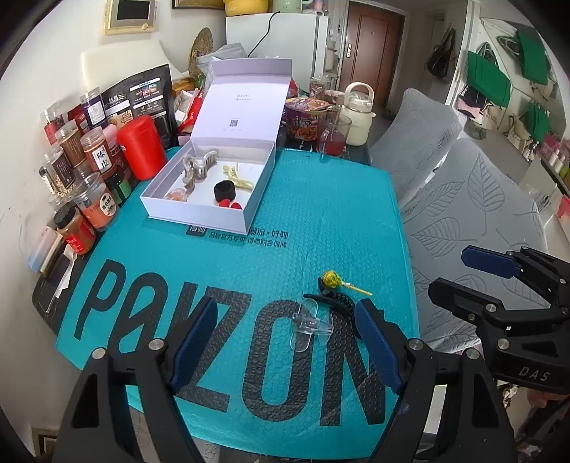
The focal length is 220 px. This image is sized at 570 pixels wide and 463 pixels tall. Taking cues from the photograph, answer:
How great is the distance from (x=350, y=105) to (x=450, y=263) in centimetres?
48.1

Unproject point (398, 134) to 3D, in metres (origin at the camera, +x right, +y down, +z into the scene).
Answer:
(0.482, -0.447, 0.751)

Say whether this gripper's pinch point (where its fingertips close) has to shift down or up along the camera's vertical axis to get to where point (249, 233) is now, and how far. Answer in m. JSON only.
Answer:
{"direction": "up", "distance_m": 0.048}

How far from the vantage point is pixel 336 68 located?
1439 millimetres

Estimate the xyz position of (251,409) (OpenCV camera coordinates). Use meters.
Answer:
(-0.041, 0.211, 0.212)

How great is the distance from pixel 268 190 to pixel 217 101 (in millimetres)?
302

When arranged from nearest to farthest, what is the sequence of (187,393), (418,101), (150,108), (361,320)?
1. (361,320)
2. (187,393)
3. (150,108)
4. (418,101)

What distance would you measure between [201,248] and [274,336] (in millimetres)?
192

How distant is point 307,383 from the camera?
23.8 cm

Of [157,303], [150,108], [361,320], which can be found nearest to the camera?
[361,320]

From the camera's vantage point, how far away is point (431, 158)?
549 mm

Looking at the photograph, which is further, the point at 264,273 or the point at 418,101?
the point at 418,101

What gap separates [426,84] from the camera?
1668mm

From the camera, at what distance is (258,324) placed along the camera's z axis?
28.6cm

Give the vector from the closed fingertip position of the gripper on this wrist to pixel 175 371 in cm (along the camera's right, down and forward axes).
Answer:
(-3.9, 1.3, -6.8)

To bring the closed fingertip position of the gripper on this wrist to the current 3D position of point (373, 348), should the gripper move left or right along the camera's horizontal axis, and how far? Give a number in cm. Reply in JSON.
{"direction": "right", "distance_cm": 4.2}

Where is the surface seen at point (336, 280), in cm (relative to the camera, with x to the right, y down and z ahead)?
(7.6, 5.7, 30.7)

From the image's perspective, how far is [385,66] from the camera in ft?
8.340

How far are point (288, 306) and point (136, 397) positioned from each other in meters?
0.272

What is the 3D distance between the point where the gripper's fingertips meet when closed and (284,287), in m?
0.194

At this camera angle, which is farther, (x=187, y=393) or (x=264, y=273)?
(x=264, y=273)

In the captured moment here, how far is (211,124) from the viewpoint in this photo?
18.64 inches

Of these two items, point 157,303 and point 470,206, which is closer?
point 157,303

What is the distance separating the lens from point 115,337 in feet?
0.804

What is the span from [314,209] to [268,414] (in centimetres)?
35.7

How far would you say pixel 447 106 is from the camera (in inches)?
21.06

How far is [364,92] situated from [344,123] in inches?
5.63
